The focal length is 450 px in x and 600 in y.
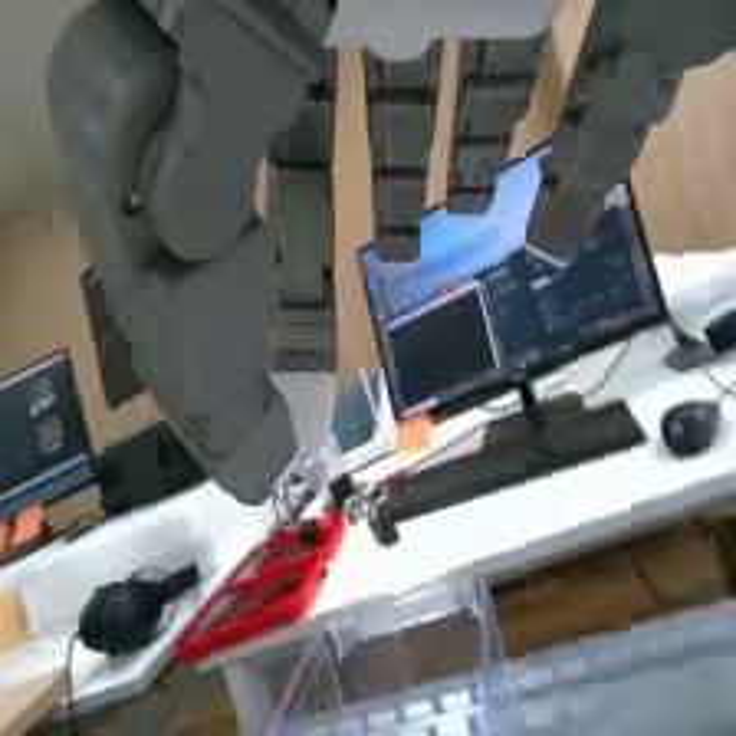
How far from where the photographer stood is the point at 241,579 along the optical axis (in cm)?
79.2

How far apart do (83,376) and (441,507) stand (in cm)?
305.0

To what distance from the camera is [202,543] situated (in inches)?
36.52

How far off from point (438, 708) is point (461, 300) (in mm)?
735

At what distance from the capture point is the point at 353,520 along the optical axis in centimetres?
86.9

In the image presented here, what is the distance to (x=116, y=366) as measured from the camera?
129.6 centimetres

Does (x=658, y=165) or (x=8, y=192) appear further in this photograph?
(x=8, y=192)

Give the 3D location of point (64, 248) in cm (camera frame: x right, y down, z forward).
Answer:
(-197.2, -57.0, 285.1)

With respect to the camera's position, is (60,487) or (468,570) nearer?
(468,570)

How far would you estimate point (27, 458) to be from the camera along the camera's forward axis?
130.0 centimetres

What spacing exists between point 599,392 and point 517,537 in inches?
18.08

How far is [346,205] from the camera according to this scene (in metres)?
2.691

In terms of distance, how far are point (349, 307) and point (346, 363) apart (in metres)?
0.256

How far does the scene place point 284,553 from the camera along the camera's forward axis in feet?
2.725

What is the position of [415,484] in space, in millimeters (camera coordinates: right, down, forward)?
(81, 170, 858)

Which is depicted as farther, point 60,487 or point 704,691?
point 60,487

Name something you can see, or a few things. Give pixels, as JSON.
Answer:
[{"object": "clear container", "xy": [392, 665]}]

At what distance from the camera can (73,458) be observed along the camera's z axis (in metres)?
1.296
